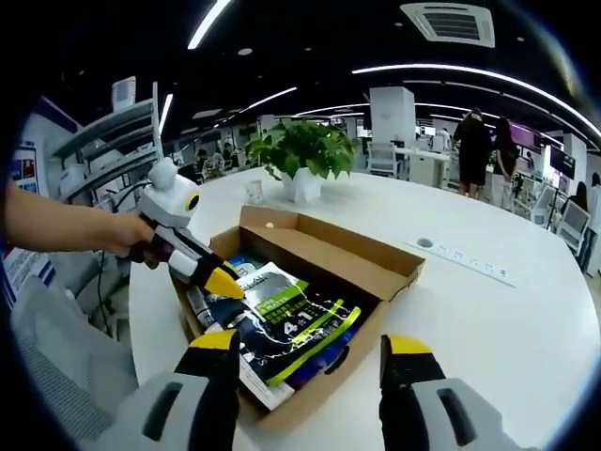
- What's the depth to the surface at (408,116)? Tell me briefly.
- Maybe 414.4 centimeters.
- What's farther from the viewpoint: the potted plant at (305,150) or the brown cardboard shoe box at (376,246)? Tell me briefly.
- The potted plant is deeper.
- What depth does the camera see the socket strip at (470,259) at? Tell me briefly.
- Maybe 33.4 centimeters.
- How far into the scene is the surface at (262,230), counting from the camera? Tell me briefly.
- Somewhere near 35.6 centimeters.
- What's the range from the camera to the surface at (404,172)? Tell me briefly.
- It's roughly 297.2 centimeters from the lens.
